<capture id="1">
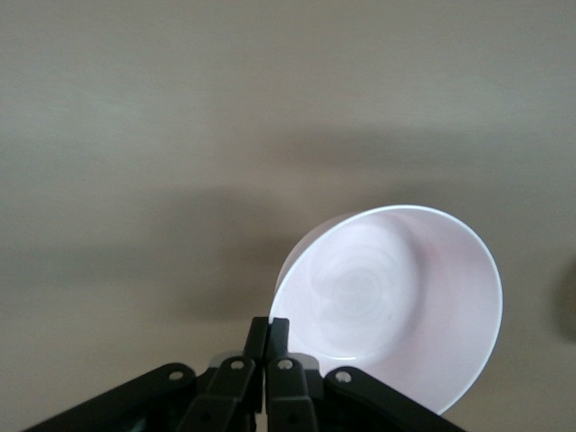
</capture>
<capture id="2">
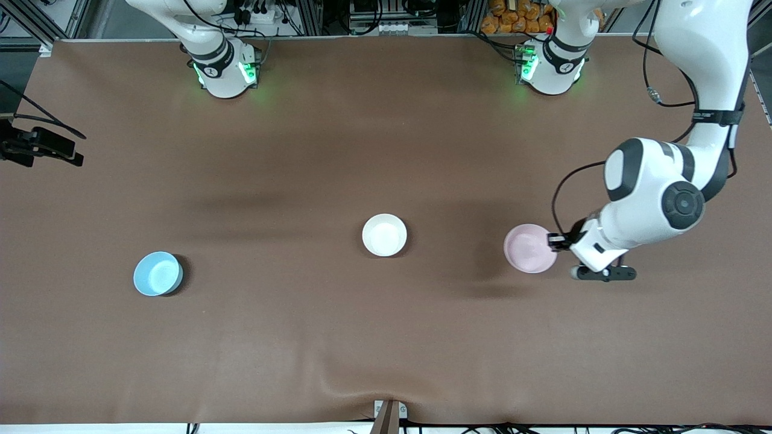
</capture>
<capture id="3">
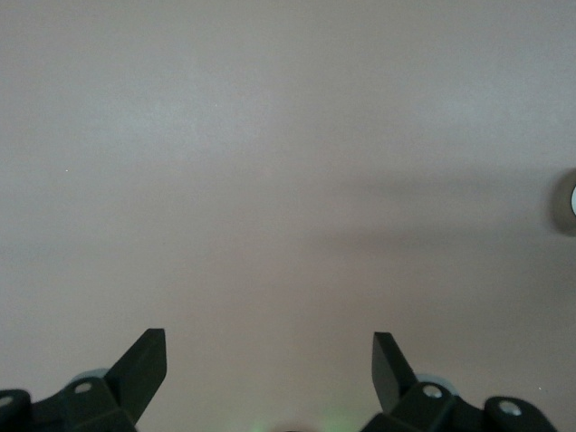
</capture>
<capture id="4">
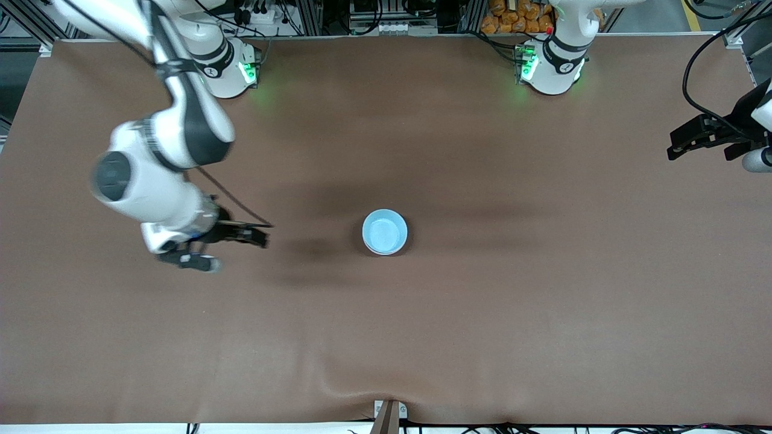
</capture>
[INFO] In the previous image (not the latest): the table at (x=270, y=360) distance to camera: 0.658 m.
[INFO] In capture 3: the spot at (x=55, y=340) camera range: 0.661 m.
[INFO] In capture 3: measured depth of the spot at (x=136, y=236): 0.620 m.
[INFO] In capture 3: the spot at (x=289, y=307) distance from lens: 0.637 m.
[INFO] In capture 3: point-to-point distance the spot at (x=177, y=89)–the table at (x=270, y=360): 0.509 m.
